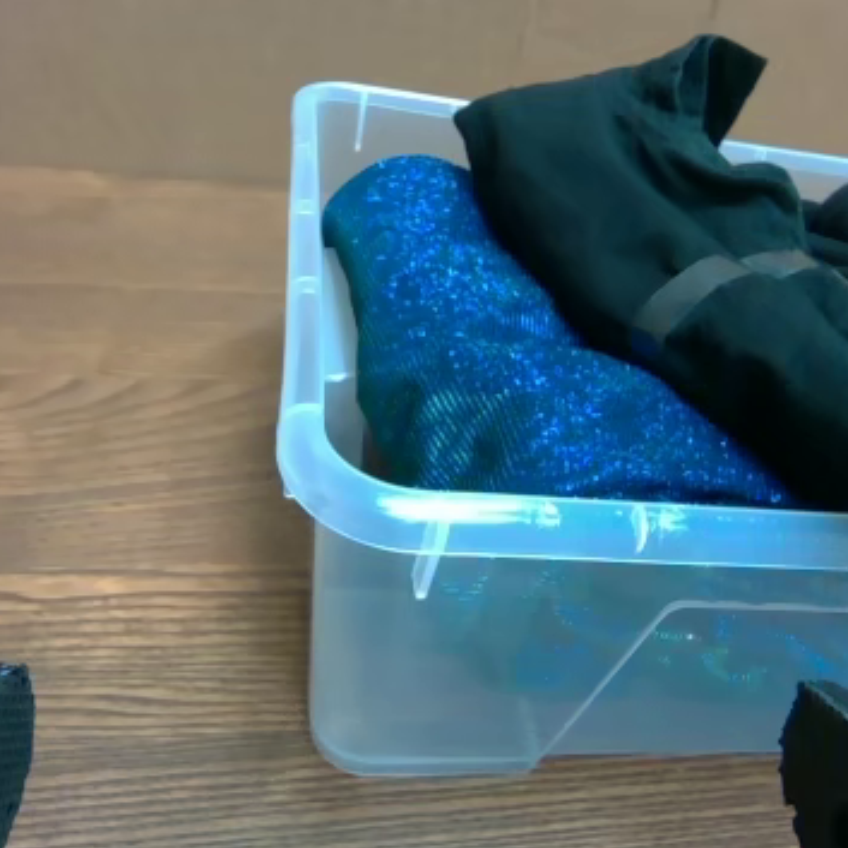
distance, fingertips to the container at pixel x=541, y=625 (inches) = 4.1
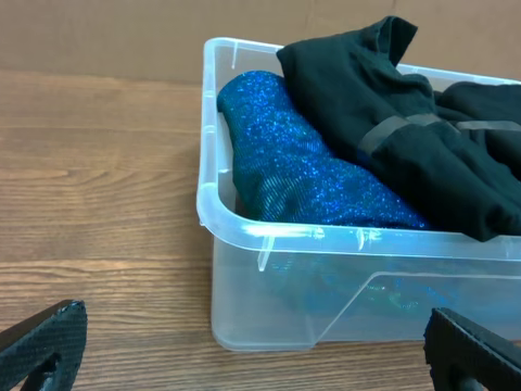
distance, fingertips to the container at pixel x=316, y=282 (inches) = 4.0
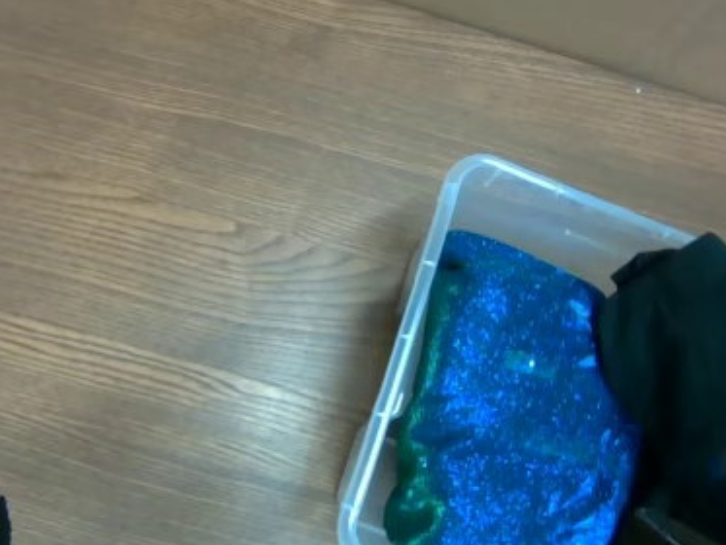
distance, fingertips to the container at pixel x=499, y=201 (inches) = 15.4
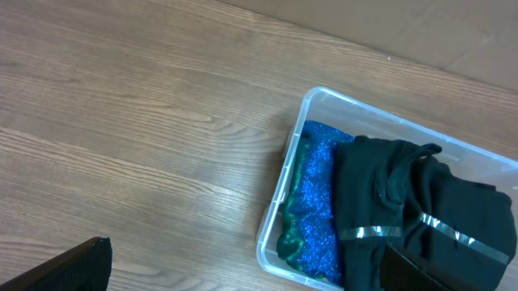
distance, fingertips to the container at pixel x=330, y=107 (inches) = 15.5
